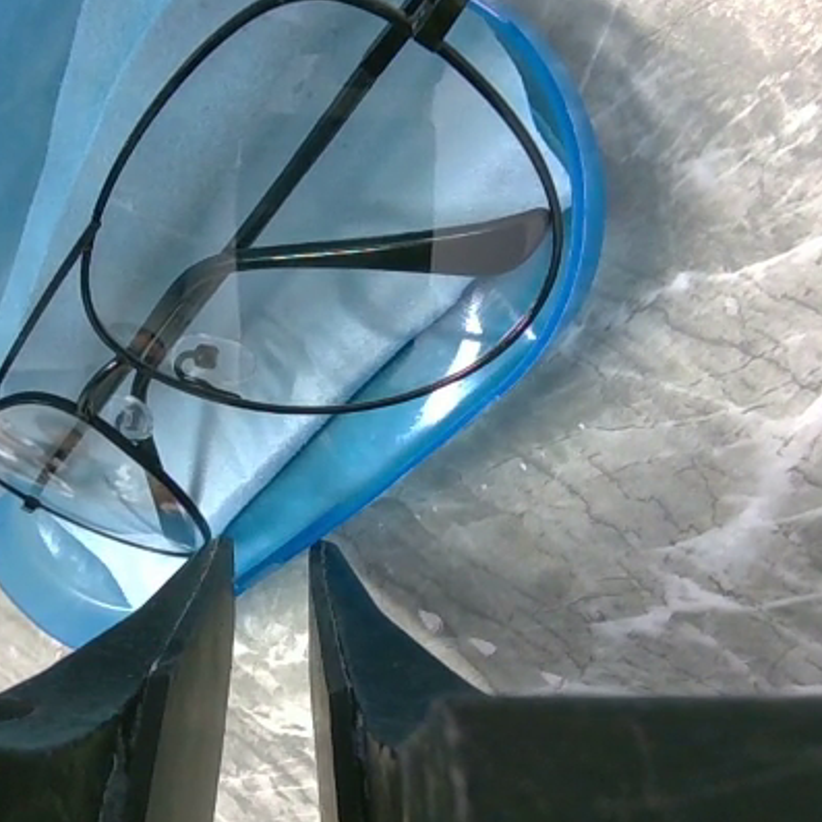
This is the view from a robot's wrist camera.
Question: teleop check: sideways distance from claw to the light-blue cloth seen at [423, 158] (m)? Leave out the unit. Positive means left.
Answer: -0.022

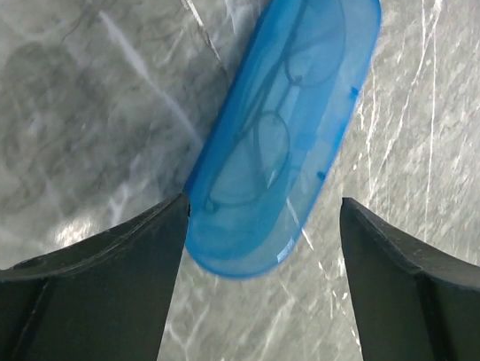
Question: teleop check: sideways distance from claw to the blue case seen at [253, 186] (m)? Leave out the unit. Use signs: + is left.
Answer: 0.008

